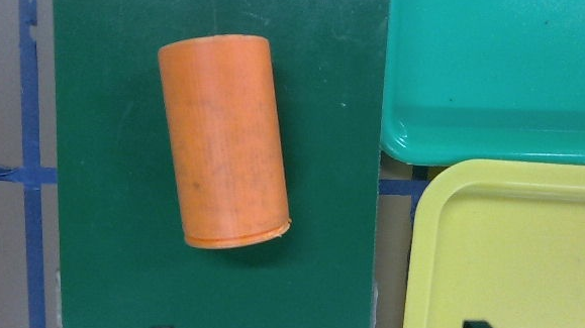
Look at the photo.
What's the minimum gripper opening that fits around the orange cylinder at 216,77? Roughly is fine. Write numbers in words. forty-three millimetres
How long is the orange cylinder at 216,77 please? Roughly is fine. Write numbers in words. seventy-nine millimetres
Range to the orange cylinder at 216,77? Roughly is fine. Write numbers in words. one hundred seventy-three millimetres
